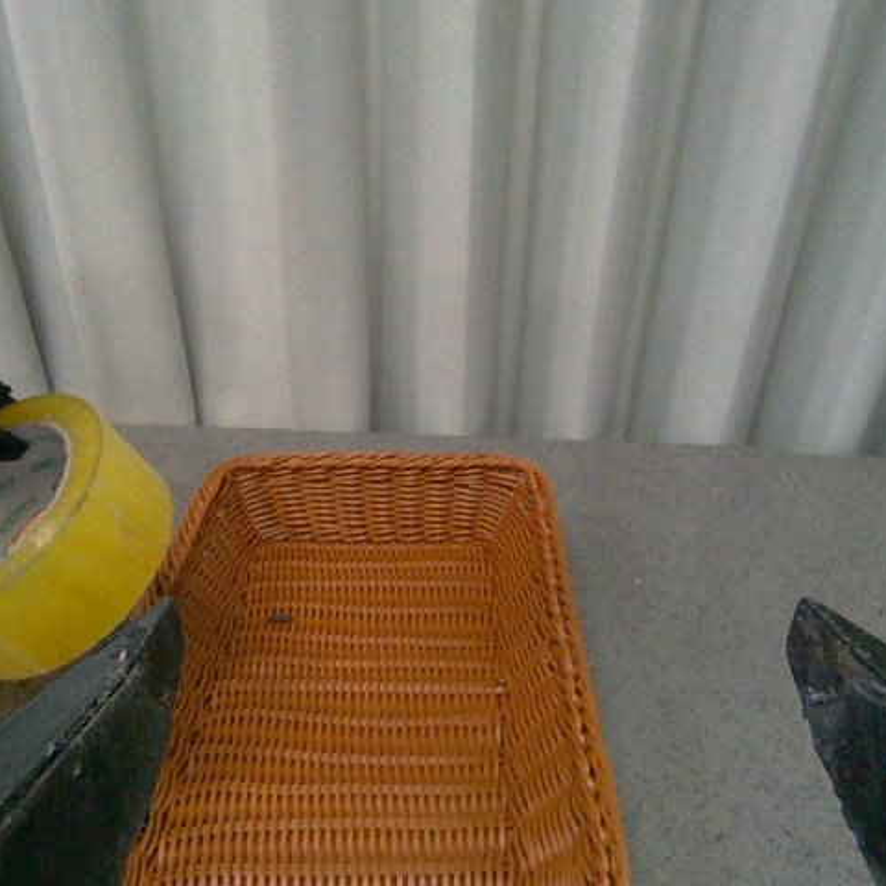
**How far must the jaws travel forward to reach the level of the roll @ (10, 563)? No need to be exact.**
~12 centimeters

**Tell me whether the roll @ (10, 563) is left or right of the end effector.**
Left

